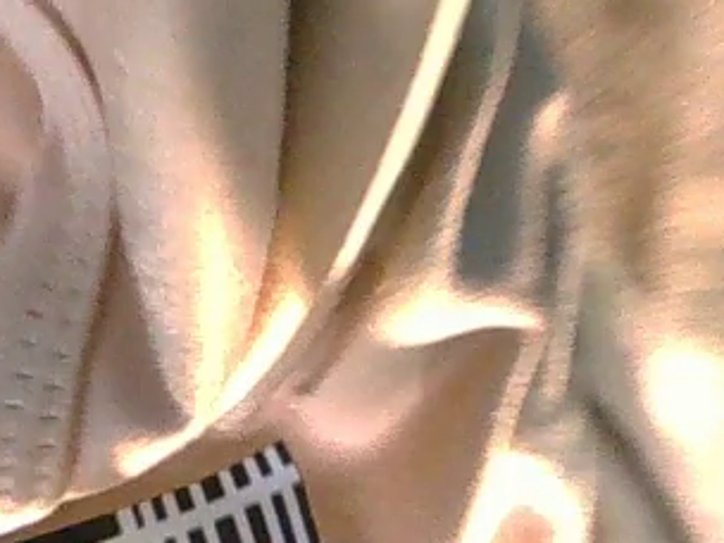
The distance from the camera to pixel column 401, row 263 is 11 centimeters.
The z-distance from the camera to pixel column 27, row 422 is 10 centimeters.
distance from pixel column 684, row 79 to pixel column 553, row 344 is roughly 4 centimeters
The direct distance between pixel column 401, row 263 and pixel column 17, row 313 works out to 4 centimeters.
Taking depth into account, pixel column 365, row 146 and pixel column 27, row 422 are 5 centimeters apart.
Checking pixel column 553, row 344 against pixel column 17, row 313, the farther from the camera turns out to be pixel column 553, row 344.
From the viewpoint of this photo, pixel column 365, row 146 is 10 centimeters away.
